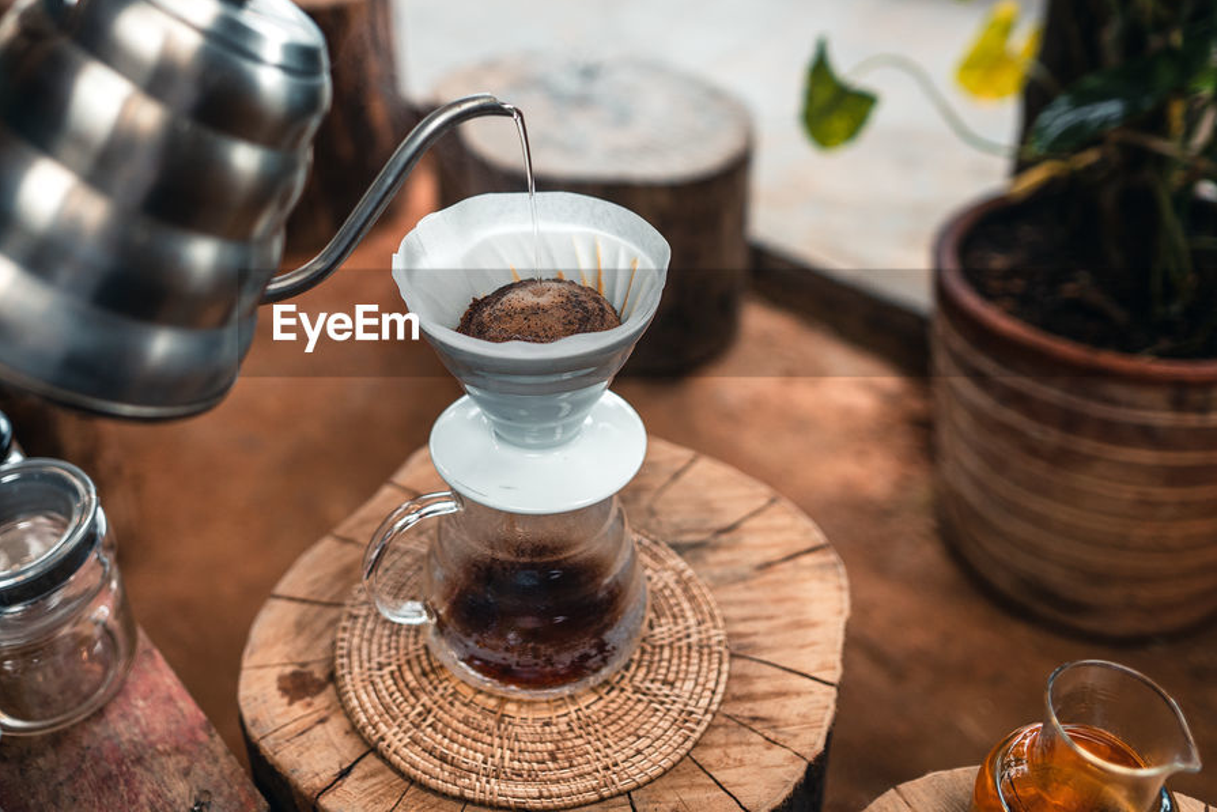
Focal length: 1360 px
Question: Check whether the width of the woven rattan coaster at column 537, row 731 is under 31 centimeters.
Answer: yes

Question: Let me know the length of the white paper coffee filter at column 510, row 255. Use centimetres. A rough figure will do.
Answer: 12 centimeters

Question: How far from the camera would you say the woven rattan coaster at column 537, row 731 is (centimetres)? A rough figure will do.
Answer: 63 centimeters

